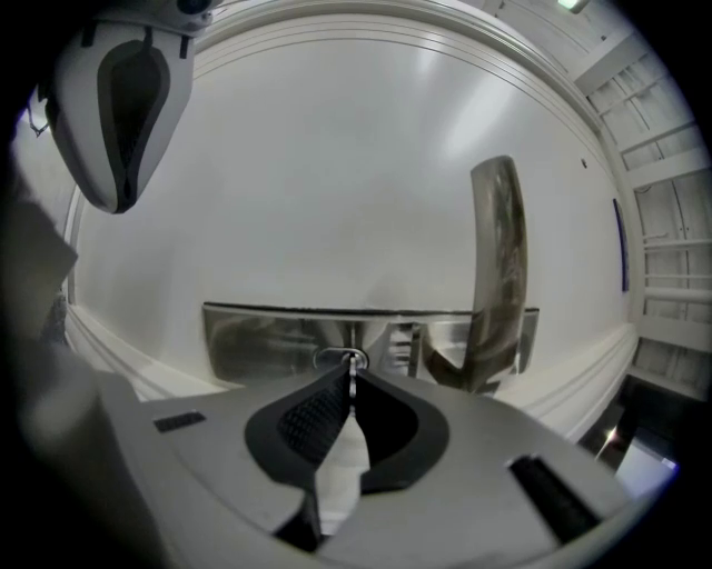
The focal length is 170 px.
| viewer distance to the spot at (x=251, y=160) | 5 inches |
| nearest to cam (the plate near (x=268, y=339)|the handle near (x=497, y=267)) | the handle |
| the spot at (x=332, y=295) camera depth | 5 inches |
